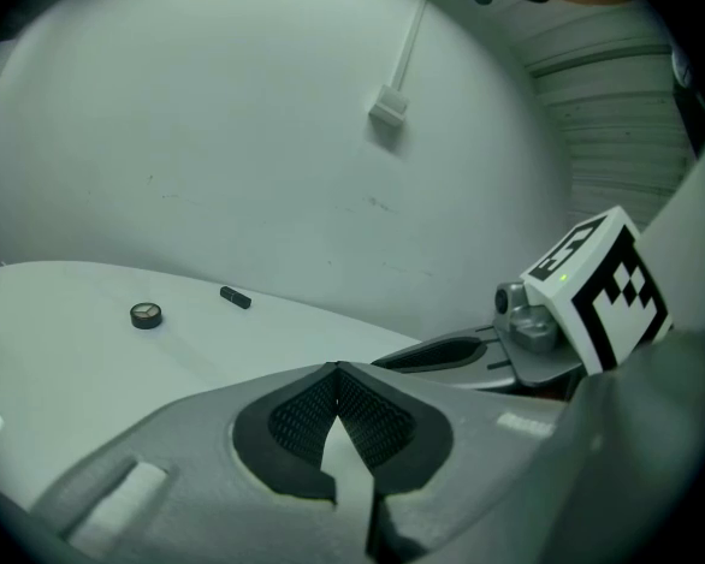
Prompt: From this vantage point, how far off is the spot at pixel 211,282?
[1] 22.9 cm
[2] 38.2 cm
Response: [2] 38.2 cm

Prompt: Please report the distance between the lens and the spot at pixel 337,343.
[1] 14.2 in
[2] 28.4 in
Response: [1] 14.2 in

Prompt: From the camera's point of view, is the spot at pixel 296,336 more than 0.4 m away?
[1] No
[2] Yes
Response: [1] No

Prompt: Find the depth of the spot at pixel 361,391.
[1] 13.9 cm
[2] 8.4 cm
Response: [2] 8.4 cm

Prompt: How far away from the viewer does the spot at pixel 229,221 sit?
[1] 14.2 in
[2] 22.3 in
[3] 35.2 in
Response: [1] 14.2 in

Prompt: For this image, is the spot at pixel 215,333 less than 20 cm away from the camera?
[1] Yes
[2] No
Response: [2] No

